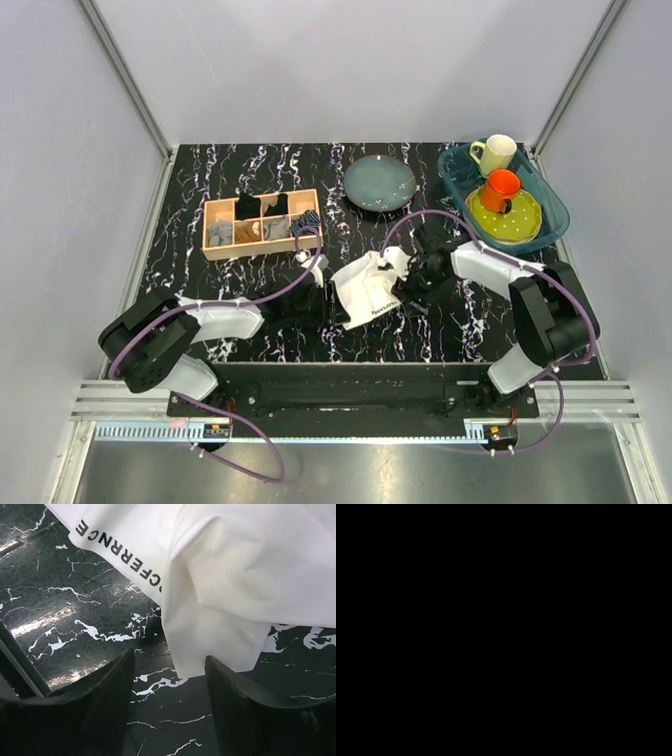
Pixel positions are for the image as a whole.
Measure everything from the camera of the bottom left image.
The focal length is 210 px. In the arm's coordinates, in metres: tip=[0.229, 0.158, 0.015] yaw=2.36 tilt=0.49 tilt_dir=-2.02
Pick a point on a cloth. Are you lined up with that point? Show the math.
Cloth: at (236, 593)
Spot straight below the gripper: (169, 653)
Gap right in the image ≈ 0.041 m
Gap up in the image ≈ 0.051 m
Image right, in the arm's axes = (cos(yaw), sin(yaw)) = (cos(2.36), sin(2.36)) = (-0.710, 0.704)
Image up, in the arm's axes = (-sin(yaw), cos(yaw)) = (-0.704, -0.710)
Move = gap right · image right + gap up · image up = 0.041 · (-0.710, 0.704) + 0.051 · (-0.704, -0.710) = (-0.065, -0.007) m
New position = tip + move = (0.229, 0.158) + (-0.065, -0.007) = (0.164, 0.151) m
Distance to move = √((-0.065)² + (-0.007)²) = 0.065 m
Lined up (within 0.02 m)? 0.065 ≥ 0.02, so no
